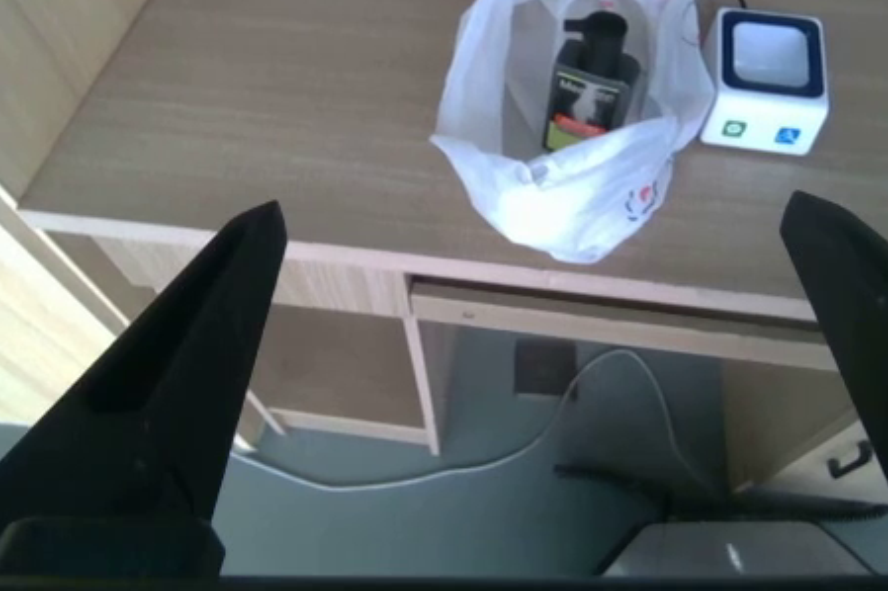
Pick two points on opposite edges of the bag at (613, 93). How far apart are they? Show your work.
Physical size ~ 20.3 cm
Endpoints: (460, 32), (698, 128)
Size in the image = sqrt((698 - 460)**2 + (128 - 32)**2) = 257 px
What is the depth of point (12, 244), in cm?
56.0
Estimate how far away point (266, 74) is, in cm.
62.9
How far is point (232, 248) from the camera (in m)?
0.108
